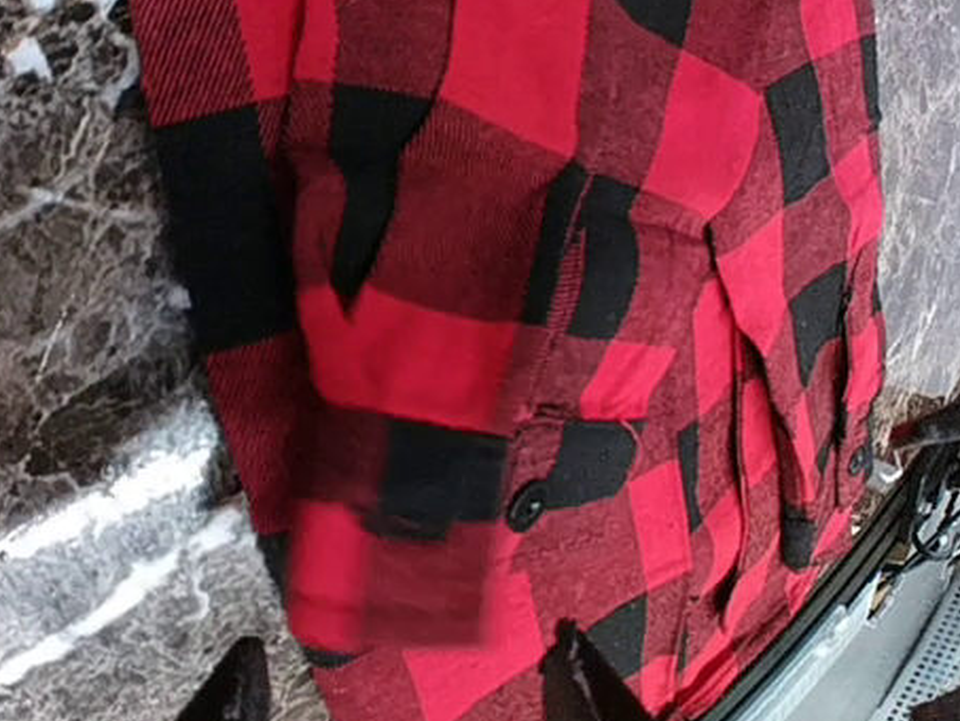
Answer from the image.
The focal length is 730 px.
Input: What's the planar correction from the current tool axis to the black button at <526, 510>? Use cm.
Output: It's 3 centimeters to the right and 2 centimeters down in the gripper's frame.
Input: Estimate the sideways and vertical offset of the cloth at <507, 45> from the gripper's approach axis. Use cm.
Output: To center the cloth at <507, 45> on the tool axis, the gripper moves 2 centimeters to the right and 7 centimeters up.
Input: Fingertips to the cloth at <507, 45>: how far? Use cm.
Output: 10 centimeters.
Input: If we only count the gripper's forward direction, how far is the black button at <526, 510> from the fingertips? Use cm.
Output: 6 centimeters.
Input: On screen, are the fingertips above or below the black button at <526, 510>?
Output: In the picture, the fingertips are below the black button at <526, 510>.
